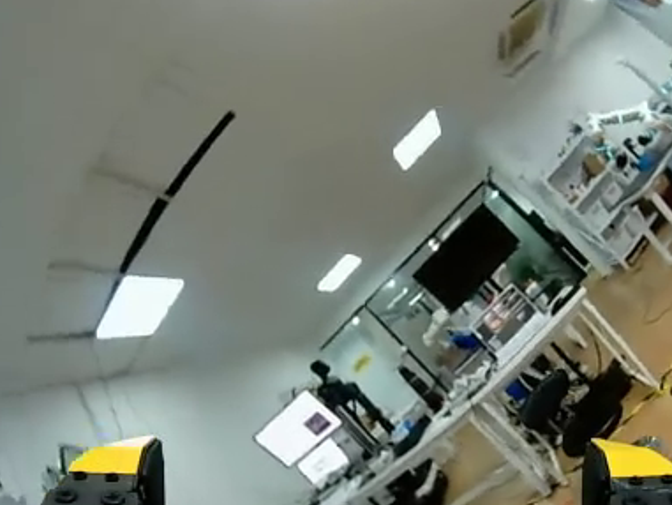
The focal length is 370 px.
[request] Okay, the point at (395, 437) versus the point at (224, 191): which one's closer to the camera?
[reply] The point at (395, 437).
[request] Okay, the point at (455, 23) versus the point at (621, 18): which one's closer to the camera?
[reply] The point at (455, 23).
[request] Okay, the point at (560, 124) versus the point at (362, 394): which one's closer to the camera?
[reply] The point at (362, 394).
[request] Now find how far the point at (362, 394) is from the point at (224, 191).
[reply] 2.23 m.
